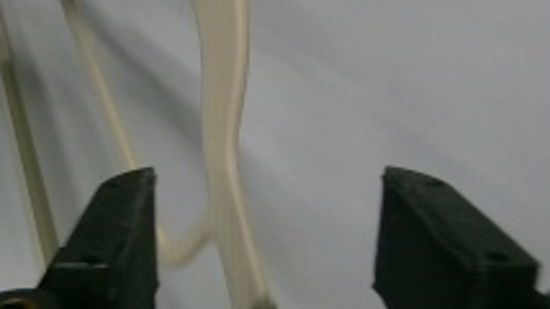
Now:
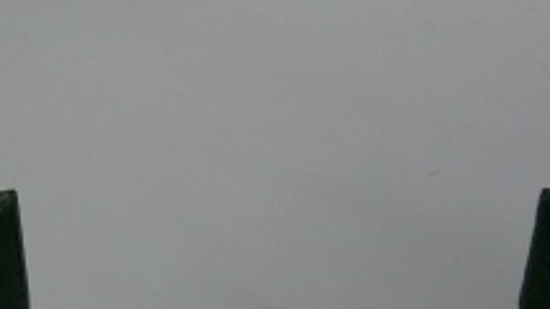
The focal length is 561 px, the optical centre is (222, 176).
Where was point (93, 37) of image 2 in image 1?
out of view
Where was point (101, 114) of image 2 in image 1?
[287, 52]
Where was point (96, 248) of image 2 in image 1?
[273, 235]
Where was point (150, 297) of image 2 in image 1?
out of view
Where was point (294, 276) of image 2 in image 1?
out of view
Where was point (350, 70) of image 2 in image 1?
out of view
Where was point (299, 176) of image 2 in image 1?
[547, 188]
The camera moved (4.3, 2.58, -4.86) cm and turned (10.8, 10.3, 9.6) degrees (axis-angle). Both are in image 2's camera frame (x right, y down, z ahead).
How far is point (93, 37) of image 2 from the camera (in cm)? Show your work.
Same point in image 1: out of view, so can't triangulate
Depth by eye ≈ 35.5 cm
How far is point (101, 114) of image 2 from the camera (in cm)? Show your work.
Same point in image 1: (287, 52)
Lens distortion: small
Without the rotation = (287, 52) rotated by (-10.8, -10.3, -9.6) degrees = (173, 159)
Parallax in x = 173 - 101 = 72 px
Pixels from centre = 173 - 222 = -49 px
Depth = (focal length · move right - pixels from centre · move ahead) / parallax = (561 · 4.3 - (-49) · (-4.86)) / 72 = (2412.3 - 238.14) / 72 = 2174.16 / 72 = 30.2 cm
